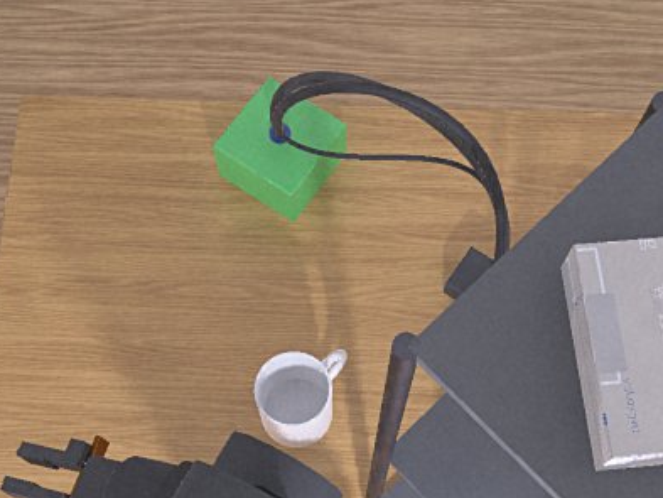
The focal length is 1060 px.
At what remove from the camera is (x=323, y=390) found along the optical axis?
1.217 metres

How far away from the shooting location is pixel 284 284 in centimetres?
127.4

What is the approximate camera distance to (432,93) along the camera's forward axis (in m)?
2.327

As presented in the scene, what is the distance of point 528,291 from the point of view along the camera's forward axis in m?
0.590

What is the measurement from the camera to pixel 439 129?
107.2 cm

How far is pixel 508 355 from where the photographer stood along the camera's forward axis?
22.68 inches

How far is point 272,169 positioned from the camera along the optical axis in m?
1.240

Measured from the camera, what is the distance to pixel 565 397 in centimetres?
56.7

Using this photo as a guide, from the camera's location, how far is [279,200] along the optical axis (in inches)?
49.82
